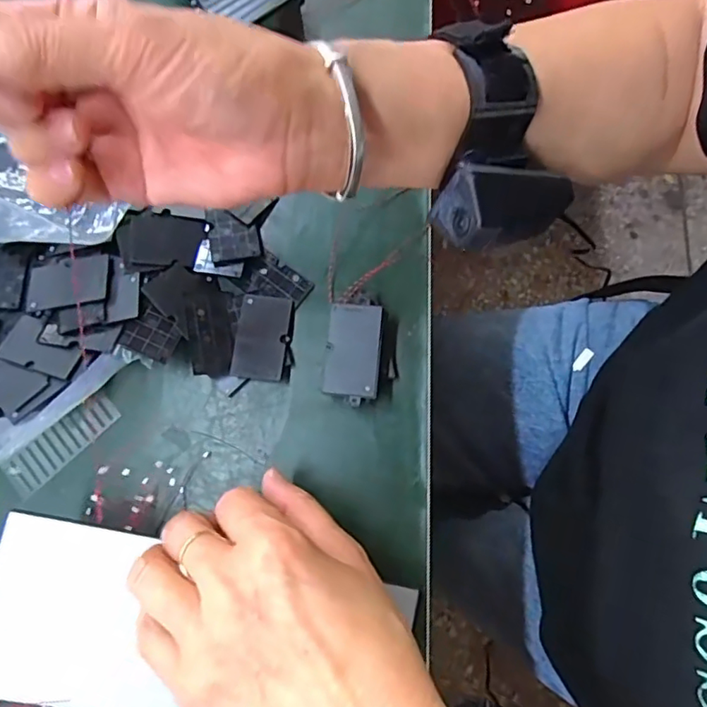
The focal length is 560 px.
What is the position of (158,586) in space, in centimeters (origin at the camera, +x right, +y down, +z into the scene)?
(-7.7, 9.2, 22.0)

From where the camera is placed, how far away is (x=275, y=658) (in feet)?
0.658

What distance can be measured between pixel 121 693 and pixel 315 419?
158 mm

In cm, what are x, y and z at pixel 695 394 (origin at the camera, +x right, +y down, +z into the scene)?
(16.0, 1.9, 26.0)

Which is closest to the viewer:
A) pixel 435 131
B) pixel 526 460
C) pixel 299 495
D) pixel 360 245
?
pixel 435 131

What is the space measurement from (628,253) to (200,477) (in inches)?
39.25

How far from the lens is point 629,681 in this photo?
28.0cm

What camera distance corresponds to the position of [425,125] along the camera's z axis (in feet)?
0.775

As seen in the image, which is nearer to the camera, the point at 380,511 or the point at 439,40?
the point at 439,40

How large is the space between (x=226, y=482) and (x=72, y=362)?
0.106 m

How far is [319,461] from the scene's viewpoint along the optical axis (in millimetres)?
308

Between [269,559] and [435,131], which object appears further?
[435,131]

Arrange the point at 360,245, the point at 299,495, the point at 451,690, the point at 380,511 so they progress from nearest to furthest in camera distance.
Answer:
the point at 299,495
the point at 380,511
the point at 360,245
the point at 451,690

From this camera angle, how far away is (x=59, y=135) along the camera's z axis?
0.656 feet

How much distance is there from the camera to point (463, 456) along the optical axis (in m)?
0.460

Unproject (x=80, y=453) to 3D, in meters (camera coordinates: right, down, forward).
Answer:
(-0.156, 0.057, 0.318)

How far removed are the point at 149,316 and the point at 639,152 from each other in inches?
10.90

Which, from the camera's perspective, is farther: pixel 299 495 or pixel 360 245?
pixel 360 245

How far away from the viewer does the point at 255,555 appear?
0.212 metres

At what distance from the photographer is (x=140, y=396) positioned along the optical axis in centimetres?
32.1

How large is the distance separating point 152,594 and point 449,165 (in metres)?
0.224

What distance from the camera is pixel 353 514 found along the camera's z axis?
0.302 metres

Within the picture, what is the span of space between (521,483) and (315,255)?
11.00 inches
